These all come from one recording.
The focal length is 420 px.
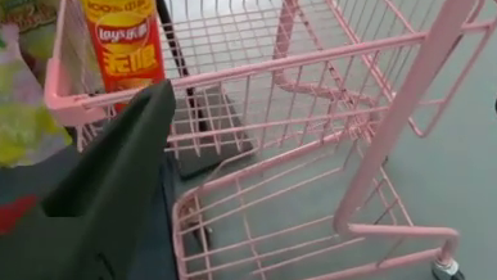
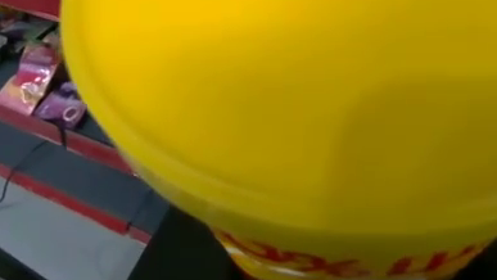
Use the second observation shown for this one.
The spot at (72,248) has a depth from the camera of 132.2 cm.
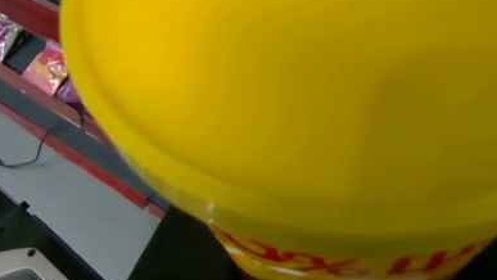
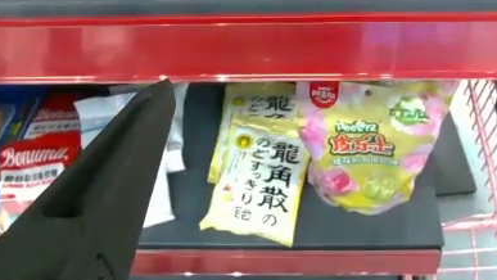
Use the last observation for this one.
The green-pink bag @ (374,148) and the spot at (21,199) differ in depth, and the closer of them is the green-pink bag @ (374,148).
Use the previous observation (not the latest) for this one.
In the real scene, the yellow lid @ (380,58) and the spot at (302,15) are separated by 1.2 cm, point to point.
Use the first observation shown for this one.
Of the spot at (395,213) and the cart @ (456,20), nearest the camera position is the cart @ (456,20).
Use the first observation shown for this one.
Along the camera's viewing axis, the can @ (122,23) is 41.4 cm out.
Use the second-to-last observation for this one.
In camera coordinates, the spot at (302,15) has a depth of 5.5 cm.
